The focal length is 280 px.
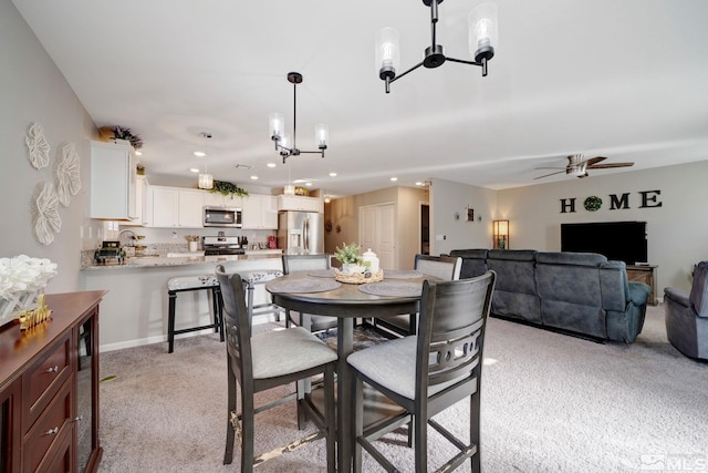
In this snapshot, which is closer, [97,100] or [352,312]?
[352,312]

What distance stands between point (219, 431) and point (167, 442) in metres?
0.27

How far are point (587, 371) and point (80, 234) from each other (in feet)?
15.0

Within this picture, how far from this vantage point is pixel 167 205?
511 centimetres

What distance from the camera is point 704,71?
6.88ft

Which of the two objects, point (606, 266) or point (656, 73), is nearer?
point (656, 73)

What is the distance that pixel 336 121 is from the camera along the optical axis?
9.84 feet

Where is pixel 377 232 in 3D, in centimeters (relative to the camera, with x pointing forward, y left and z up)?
(691, -58, 11)

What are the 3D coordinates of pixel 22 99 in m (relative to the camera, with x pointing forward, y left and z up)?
(1.60, 1.87, 0.77)

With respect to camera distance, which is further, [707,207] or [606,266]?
[707,207]

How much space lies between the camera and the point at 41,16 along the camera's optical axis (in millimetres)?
1585

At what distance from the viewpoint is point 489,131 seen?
10.8 feet

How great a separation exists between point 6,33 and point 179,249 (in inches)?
180

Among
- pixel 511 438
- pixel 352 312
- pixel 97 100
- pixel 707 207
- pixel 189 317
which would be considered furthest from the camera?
pixel 707 207

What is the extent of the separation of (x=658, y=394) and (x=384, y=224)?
516 centimetres

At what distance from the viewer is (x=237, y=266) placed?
137 inches

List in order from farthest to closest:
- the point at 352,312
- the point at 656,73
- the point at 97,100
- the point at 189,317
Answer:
1. the point at 189,317
2. the point at 97,100
3. the point at 656,73
4. the point at 352,312

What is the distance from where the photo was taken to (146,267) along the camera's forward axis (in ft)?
9.80

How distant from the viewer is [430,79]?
87.6 inches

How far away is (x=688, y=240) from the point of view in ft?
15.3

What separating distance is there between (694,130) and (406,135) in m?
3.26

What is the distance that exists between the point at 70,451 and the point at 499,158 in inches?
204

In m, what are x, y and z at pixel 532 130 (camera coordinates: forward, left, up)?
(3.28, -2.06, 1.23)
